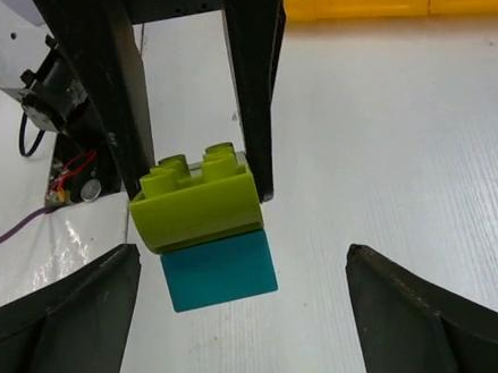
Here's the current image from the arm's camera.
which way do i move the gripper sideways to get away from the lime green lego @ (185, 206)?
right
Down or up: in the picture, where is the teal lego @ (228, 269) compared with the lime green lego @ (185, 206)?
down
